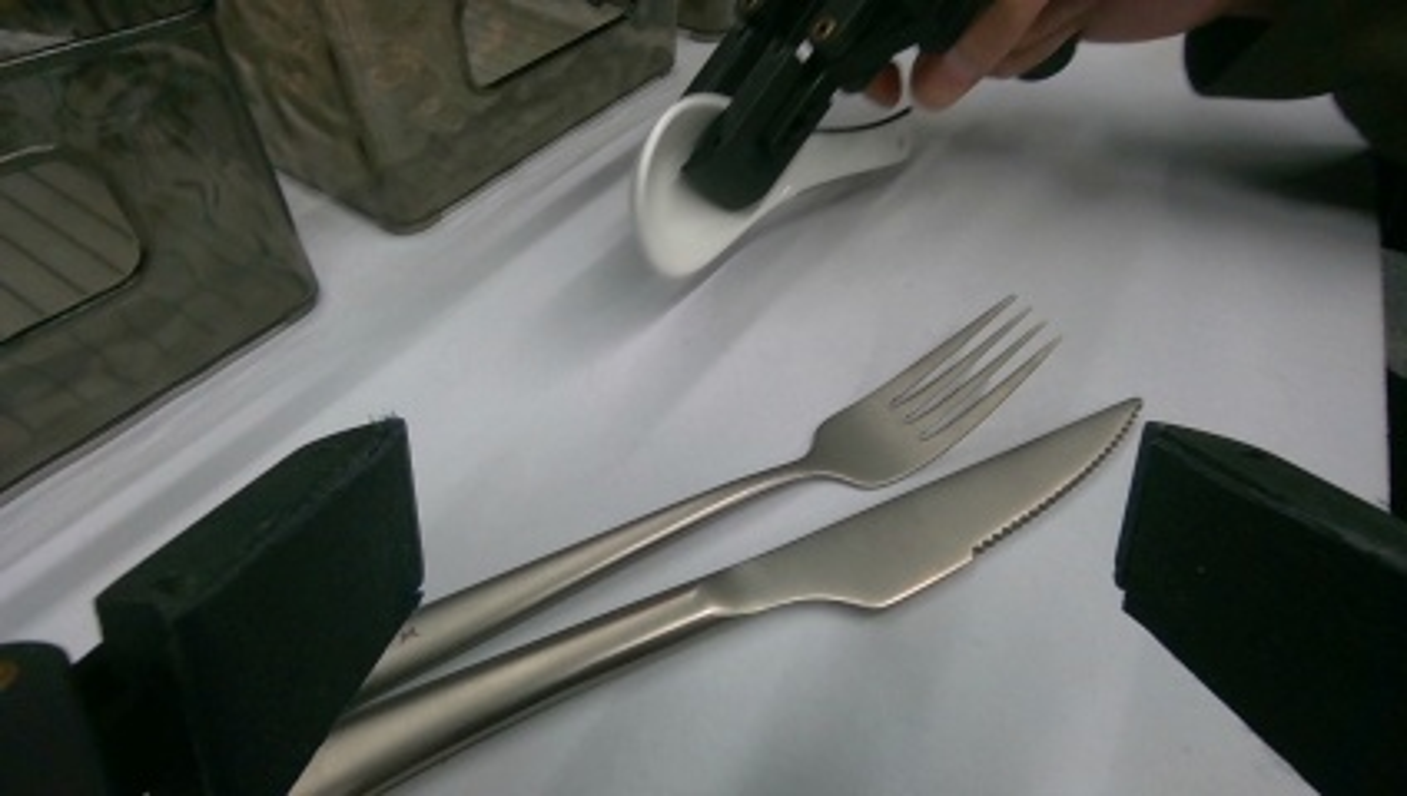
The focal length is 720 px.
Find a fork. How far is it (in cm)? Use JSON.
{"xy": [897, 429], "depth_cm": 18.3}
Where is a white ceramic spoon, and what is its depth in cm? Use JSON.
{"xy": [685, 227], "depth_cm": 19.5}
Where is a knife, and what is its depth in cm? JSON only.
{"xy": [871, 558], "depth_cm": 15.8}
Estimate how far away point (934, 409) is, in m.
0.189
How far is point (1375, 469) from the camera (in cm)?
18.7
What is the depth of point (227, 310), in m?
0.176
